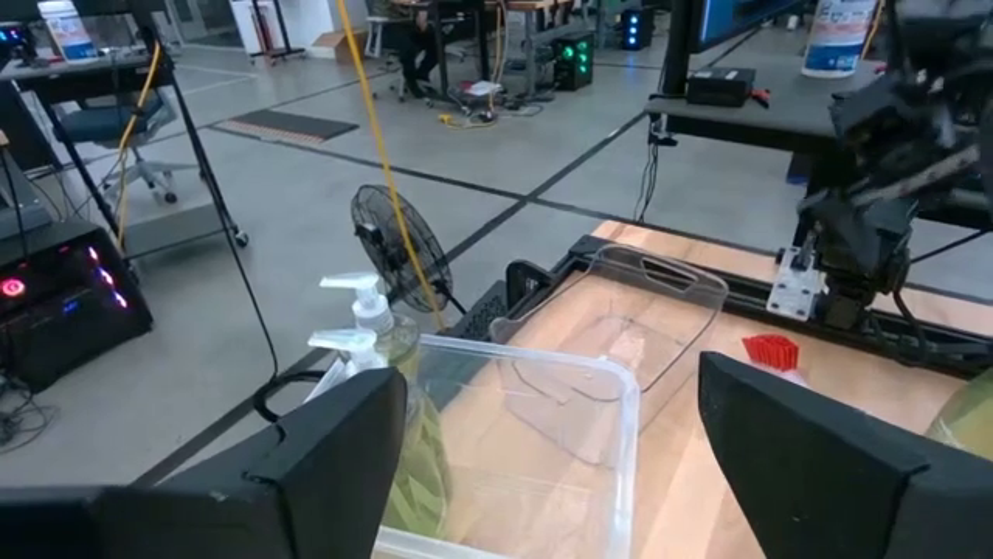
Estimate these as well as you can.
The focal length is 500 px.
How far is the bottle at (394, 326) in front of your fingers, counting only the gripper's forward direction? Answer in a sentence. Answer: Moving straight along its axis, the tool tip reaches the level of the bottle at (394, 326) after 0.246 meters.
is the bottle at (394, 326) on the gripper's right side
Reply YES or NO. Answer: NO
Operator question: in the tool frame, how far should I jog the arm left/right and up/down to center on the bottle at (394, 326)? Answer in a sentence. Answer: To line the gripper up with the bottle at (394, 326) in its own frame, it should move 0.090 meters to the left and 0.103 meters down.
